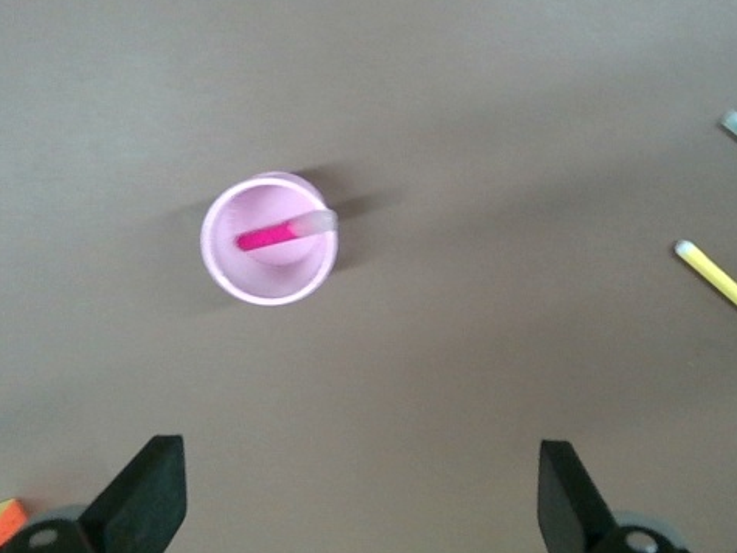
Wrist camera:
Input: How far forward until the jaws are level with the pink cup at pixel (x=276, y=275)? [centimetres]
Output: 32.7 centimetres.
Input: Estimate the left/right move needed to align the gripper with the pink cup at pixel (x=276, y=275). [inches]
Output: Left: 3.6 inches.
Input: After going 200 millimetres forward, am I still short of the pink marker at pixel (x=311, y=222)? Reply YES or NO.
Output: YES.
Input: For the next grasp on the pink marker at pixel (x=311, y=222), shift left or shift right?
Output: Left.
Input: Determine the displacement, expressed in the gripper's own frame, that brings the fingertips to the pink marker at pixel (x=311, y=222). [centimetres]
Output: Left: 5.2 centimetres, up: 5.5 centimetres, forward: 25.8 centimetres.
